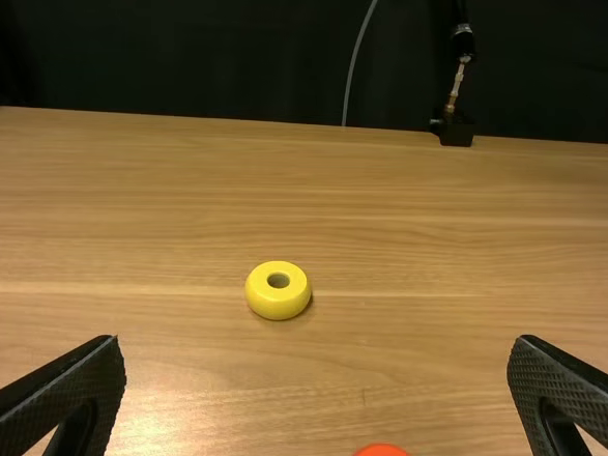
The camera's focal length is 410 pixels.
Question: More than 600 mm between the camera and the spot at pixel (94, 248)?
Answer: no

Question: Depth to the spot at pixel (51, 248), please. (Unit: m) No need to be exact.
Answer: about 0.33 m

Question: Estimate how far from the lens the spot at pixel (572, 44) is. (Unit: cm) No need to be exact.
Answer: about 65 cm

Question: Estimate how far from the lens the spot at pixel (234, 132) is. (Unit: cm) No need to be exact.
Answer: about 56 cm

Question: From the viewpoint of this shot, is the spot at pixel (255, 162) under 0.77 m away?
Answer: yes

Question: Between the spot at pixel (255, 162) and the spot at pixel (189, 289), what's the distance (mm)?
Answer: about 223 mm

